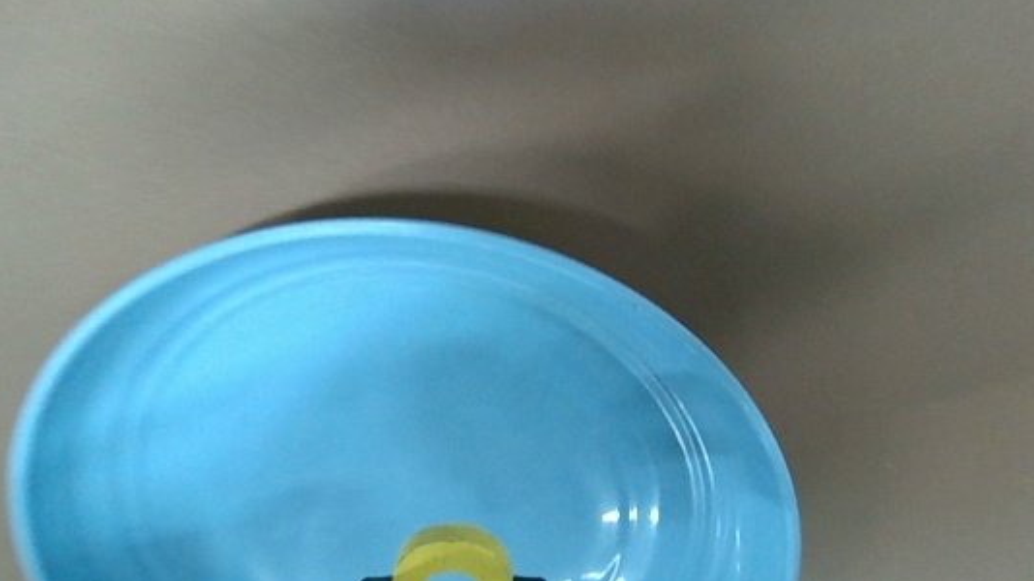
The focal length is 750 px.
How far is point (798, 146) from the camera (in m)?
0.16
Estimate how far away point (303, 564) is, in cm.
21.6
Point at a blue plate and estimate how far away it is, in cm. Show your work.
Position in the image: (304, 396)
Opposite edges: (12, 465), (778, 454)
Size in the image = √((778 - 12)² + (465 - 454)²) = 766 px
True size ≈ 17.7 cm
Distance from the camera = focal length · true size / size in the image = 750 · 17.7 / 766 = 17.3 cm
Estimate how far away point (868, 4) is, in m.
0.15
